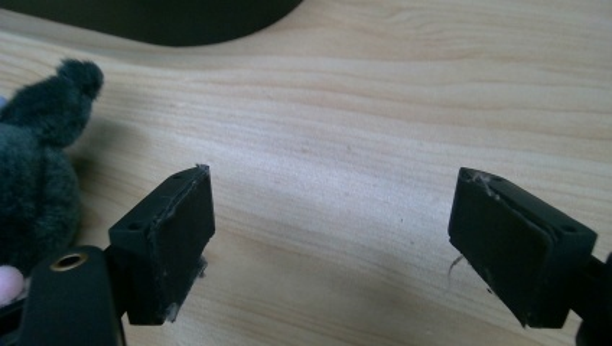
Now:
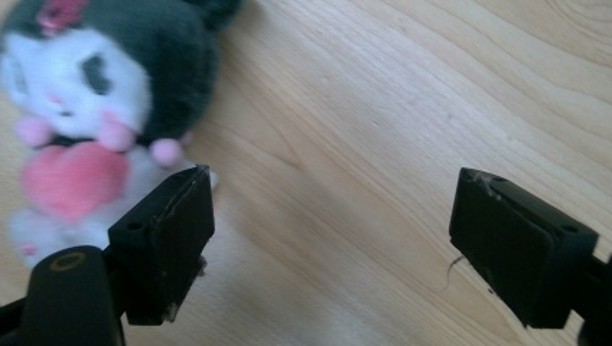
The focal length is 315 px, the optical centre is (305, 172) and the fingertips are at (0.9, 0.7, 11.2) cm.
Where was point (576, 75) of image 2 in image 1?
[444, 73]
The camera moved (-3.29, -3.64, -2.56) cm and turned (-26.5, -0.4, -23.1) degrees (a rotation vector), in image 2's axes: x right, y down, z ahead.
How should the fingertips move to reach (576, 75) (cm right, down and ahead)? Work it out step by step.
Match in image 1: (444, 73)
Lens distortion: small
With the camera's turn undone = (444, 73) rotated by (26.5, 0.4, 23.1) degrees = (551, -34)
Parallax in y = -34 - 75 = -109 px
Pixels from centre = -34 - 172 = -206 px
Depth = (focal length * move down - pixels from centre * move ahead) / parallax = (315 * (-3.64) - (-206) * (-2.56)) / (-109) = (-1146.6 - 527.36) / (-109) = -1673.96 / (-109) = 15.4 cm
Right of the camera ≈ 13.4 cm
Down from the camera ≈ -4.8 cm
From the fingertips = (right, down, depth) - fingertips = (13.4, -4.8, 15.4) - (0.9, 0.7, 11.2) = (12.5, -5.5, 4.2) cm
Between the fingers? no
